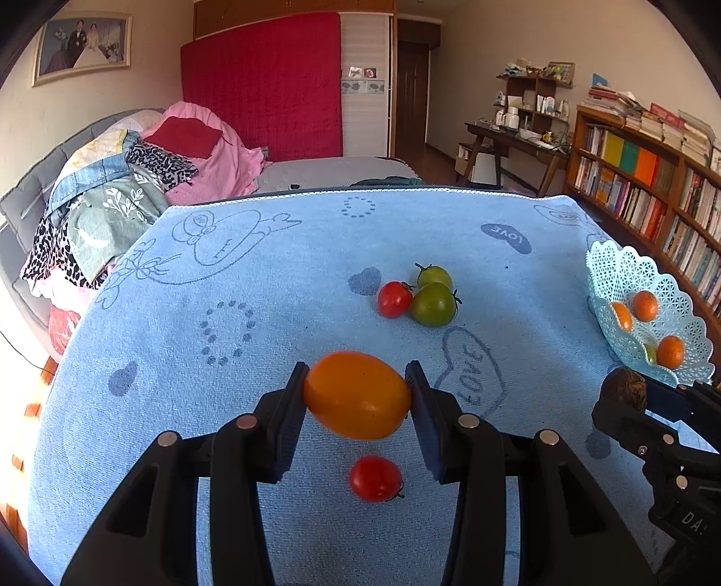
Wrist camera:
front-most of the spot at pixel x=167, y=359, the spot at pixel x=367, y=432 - The spot at pixel x=367, y=432
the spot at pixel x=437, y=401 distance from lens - 9cm
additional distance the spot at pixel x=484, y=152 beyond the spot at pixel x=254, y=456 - 221cm
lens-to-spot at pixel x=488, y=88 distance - 224cm
